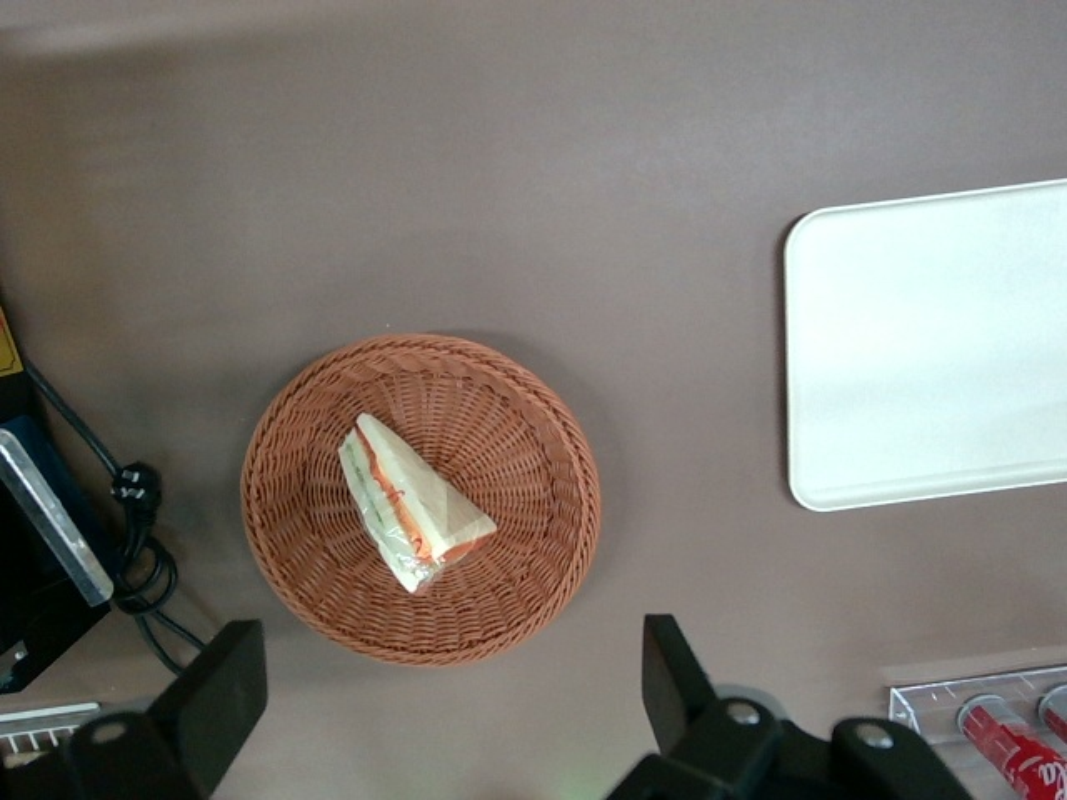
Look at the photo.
### Point to the sandwich, then give the depth in inches.
(412, 504), 18.8 in

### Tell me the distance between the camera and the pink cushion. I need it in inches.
Can't see any pink cushion.

### What depth would a depth sensor at the camera report for the round reddish-brown basket @ (519, 434), in inches?
21.8

### Where in the image do you see a cream tray, and how far from the camera (in inches)?
(934, 334), 21.7 in

